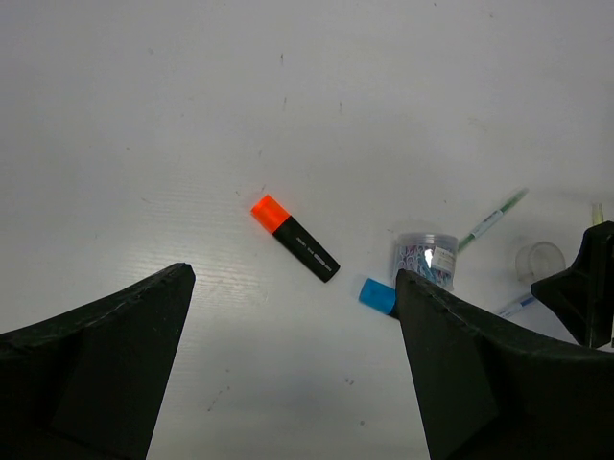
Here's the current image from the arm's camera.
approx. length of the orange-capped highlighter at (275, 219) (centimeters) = 10.3
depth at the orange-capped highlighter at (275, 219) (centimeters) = 36.8
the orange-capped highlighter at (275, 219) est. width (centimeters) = 2.4
